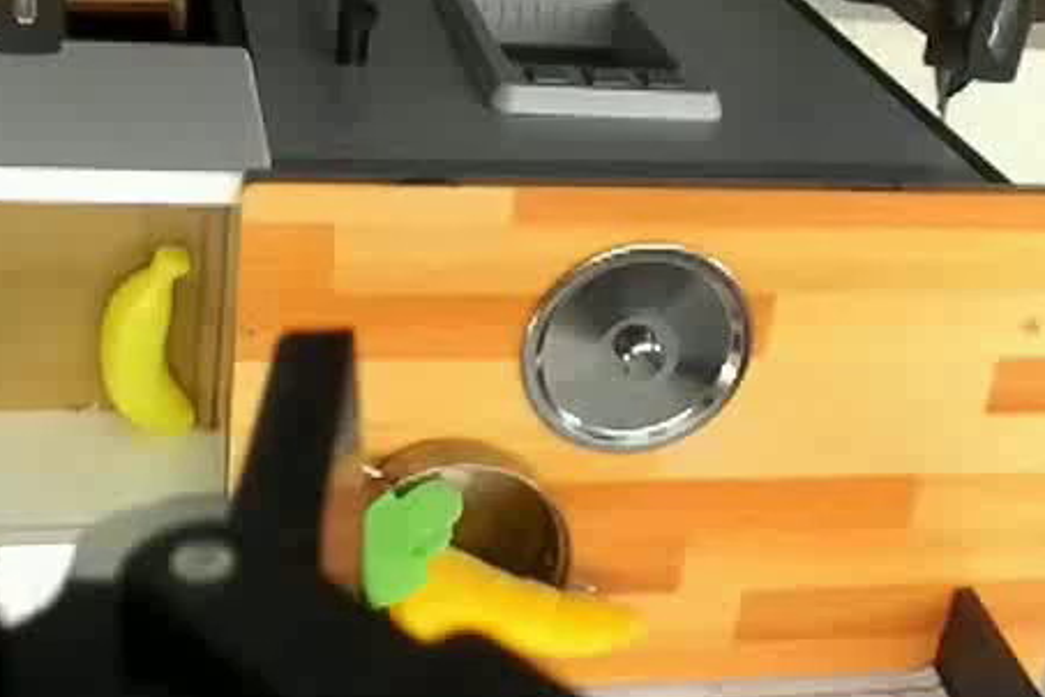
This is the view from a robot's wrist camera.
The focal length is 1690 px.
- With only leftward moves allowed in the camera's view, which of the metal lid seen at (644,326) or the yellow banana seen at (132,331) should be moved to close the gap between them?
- the metal lid
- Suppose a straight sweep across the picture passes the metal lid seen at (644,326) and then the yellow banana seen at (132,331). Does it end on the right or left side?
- left
